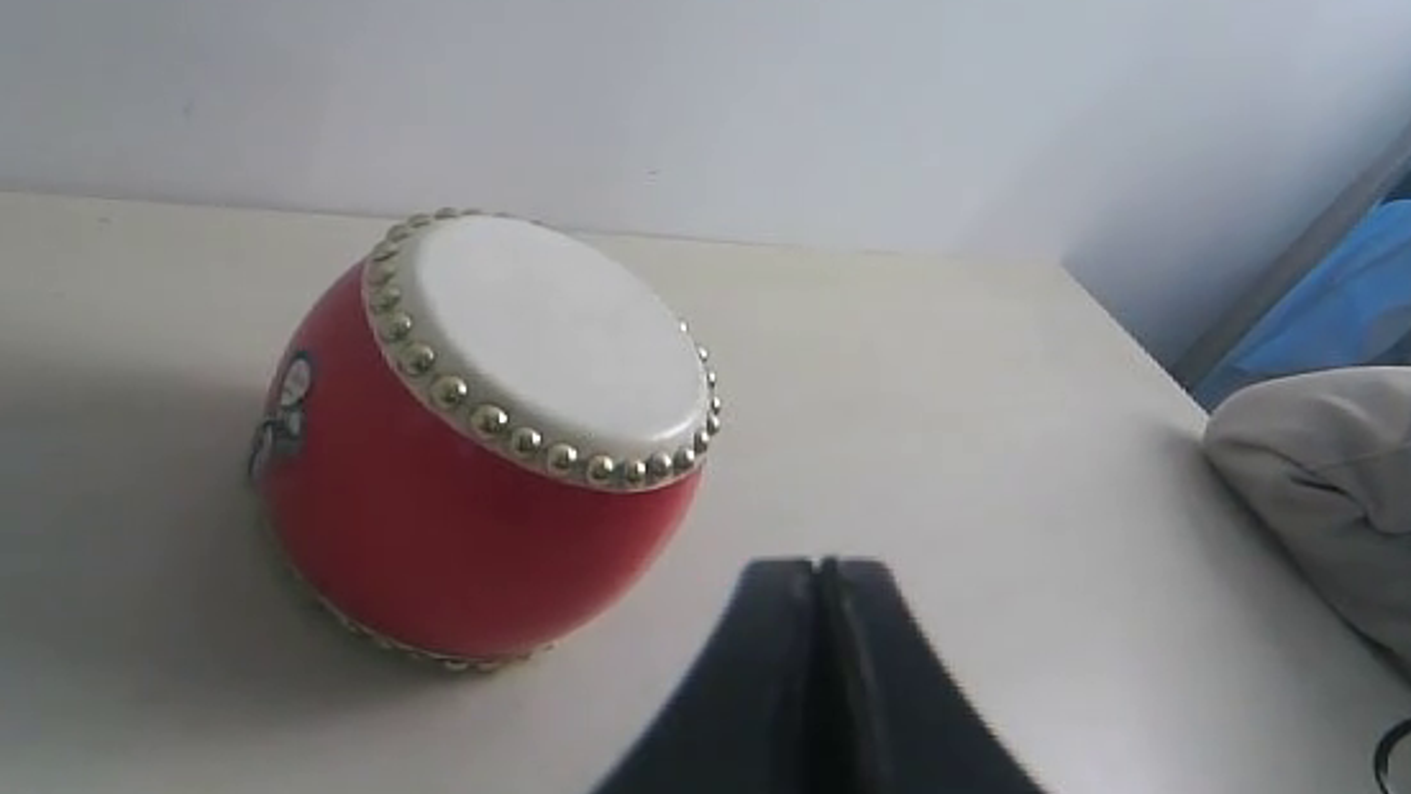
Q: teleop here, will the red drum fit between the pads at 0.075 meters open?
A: no
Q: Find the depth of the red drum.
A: approximately 0.36 meters
